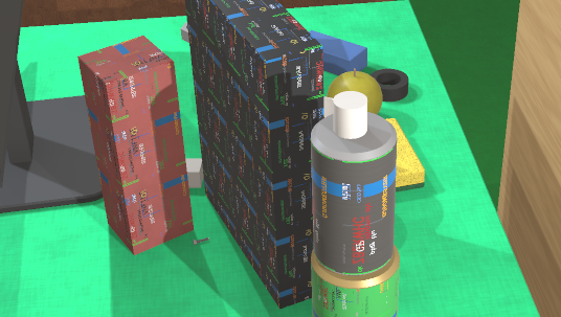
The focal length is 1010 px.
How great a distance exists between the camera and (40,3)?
1.671 metres

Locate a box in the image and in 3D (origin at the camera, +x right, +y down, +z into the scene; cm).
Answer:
(255,118), at (-2.2, -3.5, 89.7)

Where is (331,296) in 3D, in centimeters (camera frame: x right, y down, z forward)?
(4.1, 11.3, 82.5)

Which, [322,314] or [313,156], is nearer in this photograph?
[313,156]

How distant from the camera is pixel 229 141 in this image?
996 mm

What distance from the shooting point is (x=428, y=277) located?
3.355 ft

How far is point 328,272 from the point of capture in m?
0.821

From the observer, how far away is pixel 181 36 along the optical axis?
4.737 ft

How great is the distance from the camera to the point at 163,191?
104.9cm

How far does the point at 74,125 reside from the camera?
1.259 metres

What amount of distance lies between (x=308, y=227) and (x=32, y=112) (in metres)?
0.492

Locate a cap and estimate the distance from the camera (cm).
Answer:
(350, 114), 74.7 cm

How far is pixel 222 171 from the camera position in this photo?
3.452 feet

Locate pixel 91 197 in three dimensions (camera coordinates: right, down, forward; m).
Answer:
(-0.212, 0.043, 1.143)

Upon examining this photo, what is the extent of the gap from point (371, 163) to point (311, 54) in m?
0.139

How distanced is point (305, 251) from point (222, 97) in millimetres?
168

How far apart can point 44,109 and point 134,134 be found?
0.340 metres
